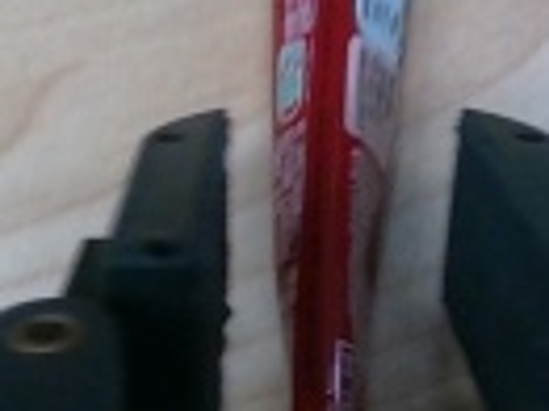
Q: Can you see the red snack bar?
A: Yes.
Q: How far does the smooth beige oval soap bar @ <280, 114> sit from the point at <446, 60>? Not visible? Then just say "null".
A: null
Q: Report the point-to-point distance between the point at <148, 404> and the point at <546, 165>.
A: 4.3 centimetres.
